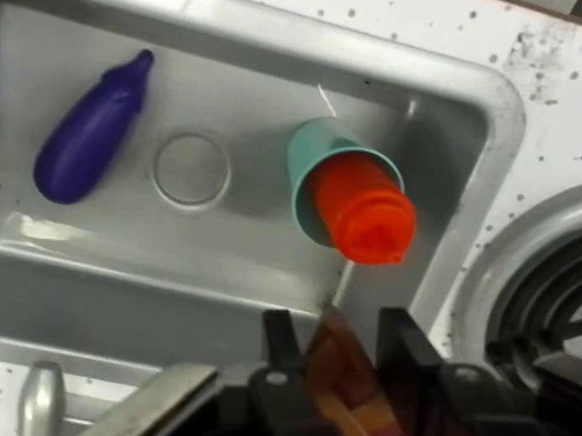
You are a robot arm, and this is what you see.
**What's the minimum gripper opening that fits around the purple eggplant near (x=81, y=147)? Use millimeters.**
28 mm.

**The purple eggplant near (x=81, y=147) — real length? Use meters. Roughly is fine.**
0.09 m.

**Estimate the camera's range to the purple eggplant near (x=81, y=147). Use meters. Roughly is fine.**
0.29 m.

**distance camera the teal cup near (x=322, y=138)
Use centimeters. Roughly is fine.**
28 cm.

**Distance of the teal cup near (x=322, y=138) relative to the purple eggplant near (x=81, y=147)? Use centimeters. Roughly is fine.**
11 cm.

